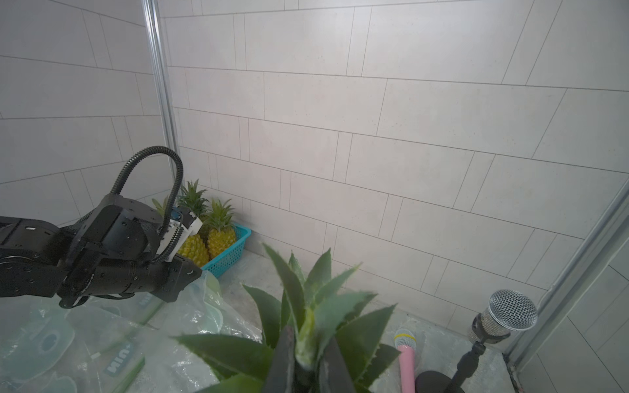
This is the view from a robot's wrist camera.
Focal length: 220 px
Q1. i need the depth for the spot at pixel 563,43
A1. The camera is 38.0 cm from the spot at pixel 563,43.

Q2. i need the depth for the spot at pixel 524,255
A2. The camera is 51.1 cm from the spot at pixel 524,255.

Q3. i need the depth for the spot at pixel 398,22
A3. The camera is 45.3 cm from the spot at pixel 398,22.

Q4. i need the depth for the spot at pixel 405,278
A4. The camera is 65.2 cm from the spot at pixel 405,278.

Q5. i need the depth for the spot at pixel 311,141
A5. The camera is 61.7 cm from the spot at pixel 311,141.

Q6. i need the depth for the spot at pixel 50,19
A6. The camera is 52.4 cm from the spot at pixel 50,19.

